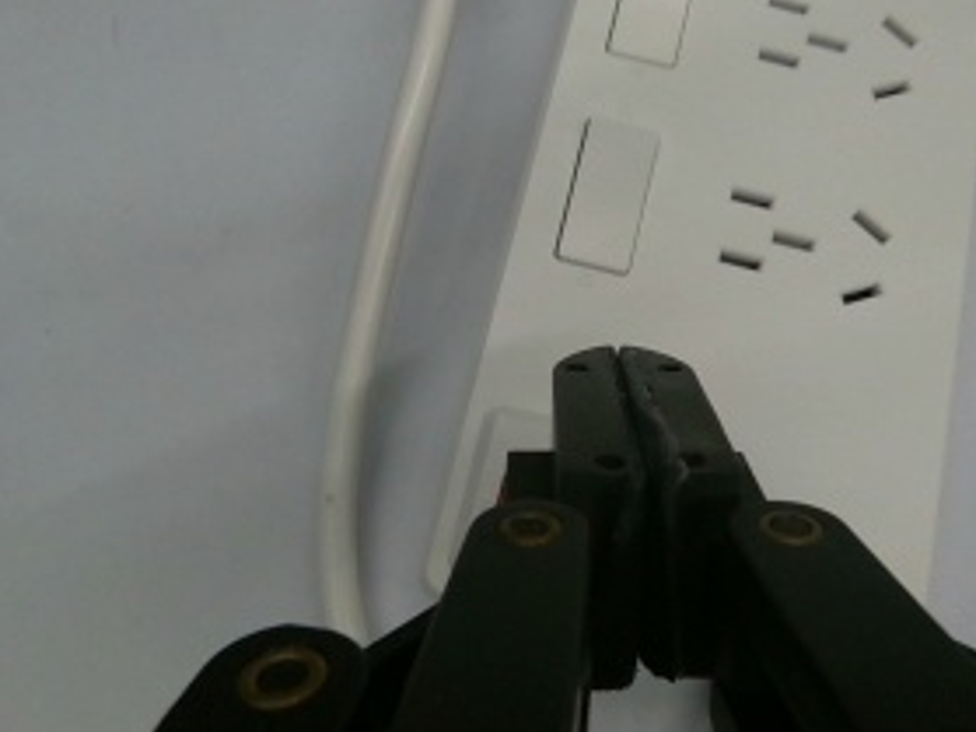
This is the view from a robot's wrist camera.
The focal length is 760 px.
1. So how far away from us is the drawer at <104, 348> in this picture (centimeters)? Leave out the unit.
not in view
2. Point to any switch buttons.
<606, 197>
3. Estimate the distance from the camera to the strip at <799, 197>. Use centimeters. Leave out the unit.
14.4
